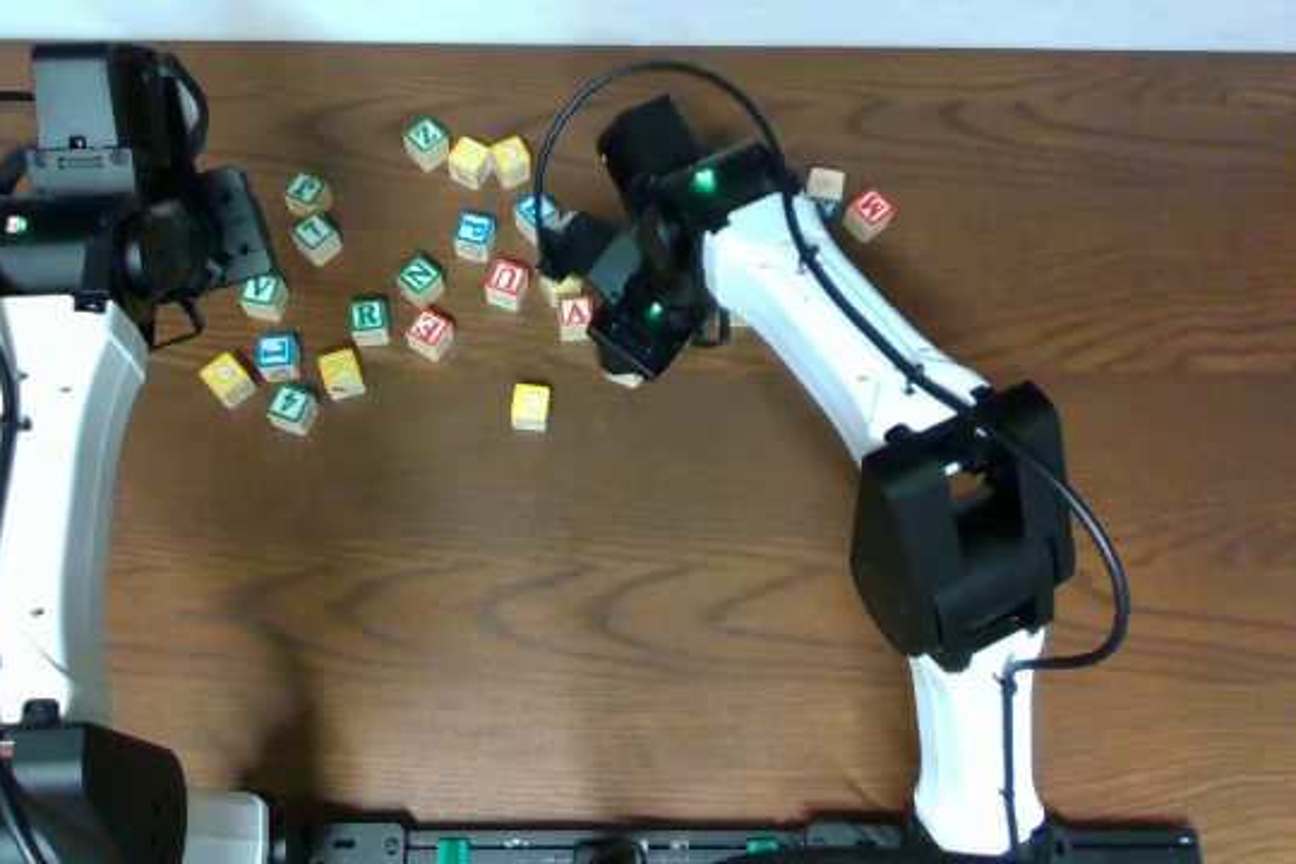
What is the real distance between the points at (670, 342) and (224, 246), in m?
0.32
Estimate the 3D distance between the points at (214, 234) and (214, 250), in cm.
1.0
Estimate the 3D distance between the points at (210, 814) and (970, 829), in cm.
43.9
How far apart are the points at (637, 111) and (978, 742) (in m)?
0.43
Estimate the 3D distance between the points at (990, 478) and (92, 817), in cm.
44.6
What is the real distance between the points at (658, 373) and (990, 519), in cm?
29.9
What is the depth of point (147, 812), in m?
0.45
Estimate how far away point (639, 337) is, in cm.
79.8
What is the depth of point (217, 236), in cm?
64.2
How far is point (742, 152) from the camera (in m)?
0.65
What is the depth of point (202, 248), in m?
0.61
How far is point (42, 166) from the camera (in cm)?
52.3
